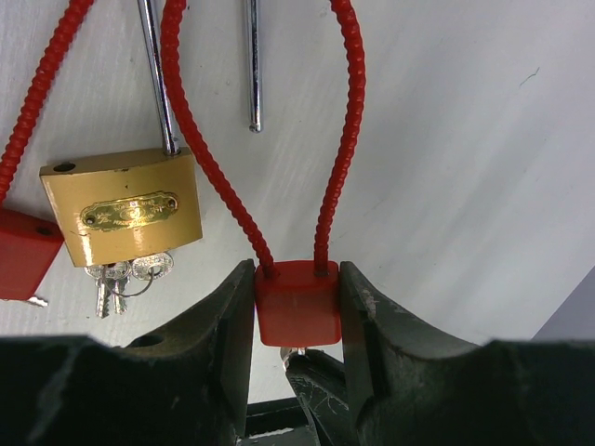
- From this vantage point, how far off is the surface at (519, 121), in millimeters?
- 256 mm
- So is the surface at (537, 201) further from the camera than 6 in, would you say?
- yes
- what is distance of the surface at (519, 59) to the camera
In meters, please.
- 0.224 m
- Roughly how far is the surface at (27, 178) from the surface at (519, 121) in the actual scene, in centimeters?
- 29.1 cm
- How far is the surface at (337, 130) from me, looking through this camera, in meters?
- 0.194 m
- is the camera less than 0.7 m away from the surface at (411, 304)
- yes
